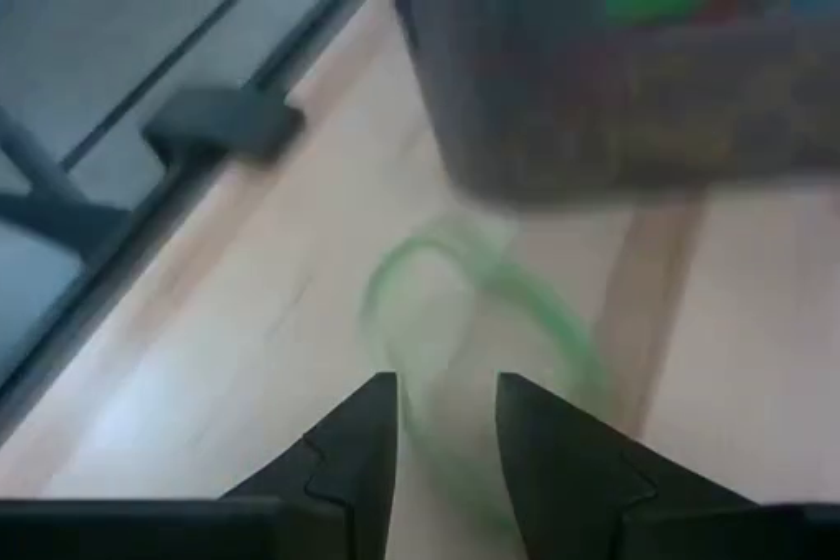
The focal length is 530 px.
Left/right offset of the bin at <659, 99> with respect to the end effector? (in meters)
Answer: 0.045 m right.
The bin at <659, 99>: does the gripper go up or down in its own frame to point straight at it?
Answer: Up.
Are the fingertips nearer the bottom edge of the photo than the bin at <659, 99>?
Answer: Yes.
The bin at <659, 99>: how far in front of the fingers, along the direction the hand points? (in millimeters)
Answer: About 24 mm.
